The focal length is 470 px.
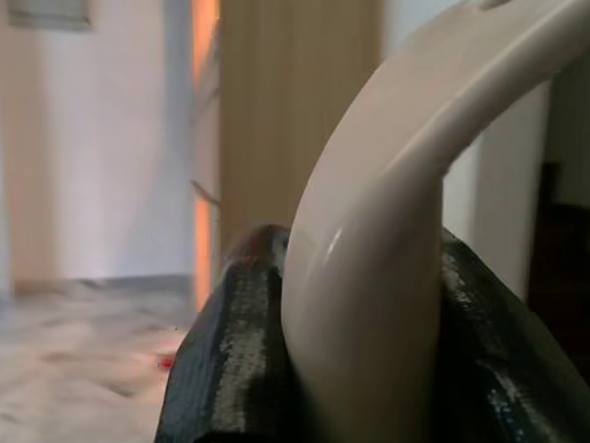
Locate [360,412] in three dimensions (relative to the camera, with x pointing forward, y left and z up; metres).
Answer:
(0.059, -0.008, -0.024)

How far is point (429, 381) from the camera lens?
0.061 m

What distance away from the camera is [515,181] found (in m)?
0.871

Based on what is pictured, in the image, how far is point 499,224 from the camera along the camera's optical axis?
2.886 ft

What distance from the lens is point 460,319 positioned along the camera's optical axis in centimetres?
6.3

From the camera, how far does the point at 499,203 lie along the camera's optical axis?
2.867ft

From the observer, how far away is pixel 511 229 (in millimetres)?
884

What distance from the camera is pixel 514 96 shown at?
79mm

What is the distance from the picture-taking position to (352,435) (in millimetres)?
60

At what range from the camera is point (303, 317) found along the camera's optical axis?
60 millimetres
